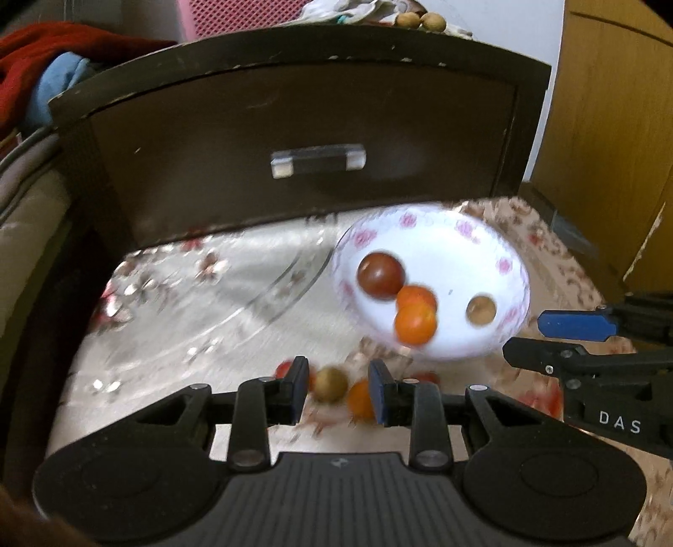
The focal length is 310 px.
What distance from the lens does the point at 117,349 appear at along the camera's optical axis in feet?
0.778

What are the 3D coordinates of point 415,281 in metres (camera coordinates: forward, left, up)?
(0.285, -0.071, 0.010)

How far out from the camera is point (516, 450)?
54mm

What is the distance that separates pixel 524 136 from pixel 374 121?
193 millimetres

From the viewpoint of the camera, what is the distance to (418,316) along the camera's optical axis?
220mm

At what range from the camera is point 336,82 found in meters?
0.235

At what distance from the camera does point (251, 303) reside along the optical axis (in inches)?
10.99

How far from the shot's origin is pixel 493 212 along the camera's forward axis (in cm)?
35.3

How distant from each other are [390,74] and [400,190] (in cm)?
13.4

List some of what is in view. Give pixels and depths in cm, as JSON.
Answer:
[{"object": "small tan fruit", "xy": [330, 384], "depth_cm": 21.3}, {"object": "bench", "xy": [202, 320], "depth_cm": 26.7}, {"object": "loose orange fruit", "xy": [360, 400], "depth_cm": 20.2}, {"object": "small brown fruit", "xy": [481, 310], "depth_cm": 23.8}, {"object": "dark red tomato", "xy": [381, 276], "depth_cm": 24.9}, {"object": "white plate", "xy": [475, 248], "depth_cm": 29.8}]

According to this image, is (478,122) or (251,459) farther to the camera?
(478,122)

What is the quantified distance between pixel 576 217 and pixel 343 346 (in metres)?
0.790

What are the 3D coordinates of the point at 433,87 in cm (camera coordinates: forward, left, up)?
(24.9, -9.2, 19.9)

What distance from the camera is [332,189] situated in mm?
320

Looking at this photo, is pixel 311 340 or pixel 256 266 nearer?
pixel 311 340

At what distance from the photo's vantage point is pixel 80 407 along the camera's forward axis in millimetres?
189

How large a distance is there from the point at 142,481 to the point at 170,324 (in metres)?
0.247

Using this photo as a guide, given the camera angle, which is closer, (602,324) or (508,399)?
(508,399)
